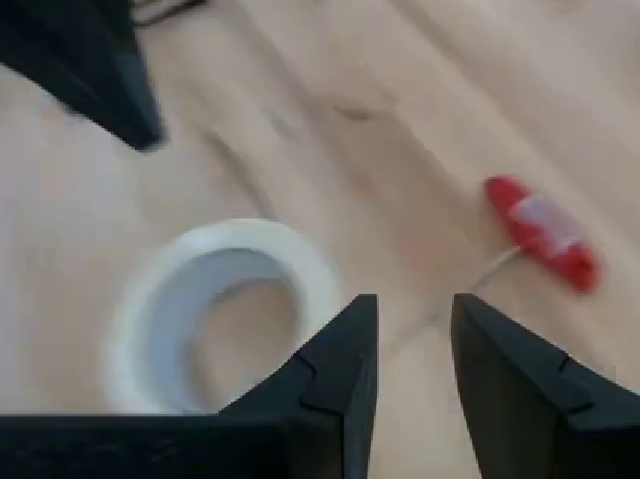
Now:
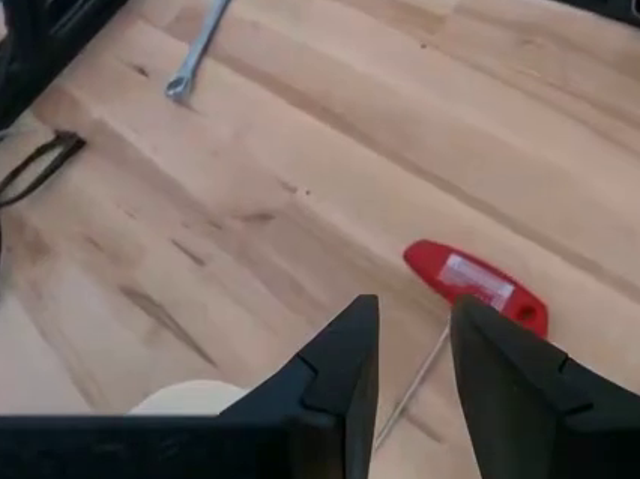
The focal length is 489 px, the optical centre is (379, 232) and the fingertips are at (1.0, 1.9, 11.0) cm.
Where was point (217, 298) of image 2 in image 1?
[292, 169]
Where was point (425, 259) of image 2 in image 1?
[501, 193]
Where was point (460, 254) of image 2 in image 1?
[534, 197]
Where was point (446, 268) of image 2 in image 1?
[519, 206]
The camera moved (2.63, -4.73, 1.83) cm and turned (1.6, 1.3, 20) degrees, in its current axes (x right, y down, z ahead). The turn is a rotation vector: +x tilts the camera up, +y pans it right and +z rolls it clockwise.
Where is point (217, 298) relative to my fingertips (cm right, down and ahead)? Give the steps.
In image 1: (292, 169)
Lens distortion: small
Corrected for the turn = (292, 169) rotated by (-1.6, -1.3, -20) degrees = (267, 218)
Disparity in y = 218 - 298 = -80 px
Pixels from centre = 218 - 232 = -14 px
Depth = (focal length * move down - pixels from centre * move ahead) / disparity = (489 * (-4.73) - (-14) * 1.83) / (-80) = (-2312.97 - (-25.62)) / (-80) = -2287.35 / (-80) = 28.6 cm
Right of the camera = (x - centre x) * depth / focal length = (217 - 379) * 28.6 / 489 = -9.5 cm
Down from the camera = (y - centre y) * depth / focal length = (298 - 232) * 28.6 / 489 = 3.9 cm
From the fingertips = (right, down, depth) - fingertips = (-9.5, 3.9, 28.6) - (1.0, 1.9, 11.0) = (-10.5, 2.0, 17.6) cm
Between the fingers? no
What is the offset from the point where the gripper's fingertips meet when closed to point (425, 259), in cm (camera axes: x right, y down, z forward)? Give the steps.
In image 1: (501, 193)
Lens distortion: small
Corrected for the turn = (501, 193) rotated by (-1.6, -1.3, -20) degrees = (471, 169)
Disparity in y = 169 - 259 = -90 px
Pixels from centre = 169 - 232 = -63 px
Depth = (focal length * move down - pixels from centre * move ahead) / disparity = (489 * (-4.73) - (-63) * 1.83) / (-90) = (-2312.97 - (-115.29)) / (-90) = -2197.68 / (-90) = 24.4 cm
Right of the camera = (x - centre x) * depth / focal length = (425 - 379) * 24.4 / 489 = 2.3 cm
Down from the camera = (y - centre y) * depth / focal length = (259 - 232) * 24.4 / 489 = 1.3 cm
From the fingertips = (right, down, depth) - fingertips = (2.3, 1.3, 24.4) - (1.0, 1.9, 11.0) = (1.3, -0.6, 13.4) cm
Between the fingers? no
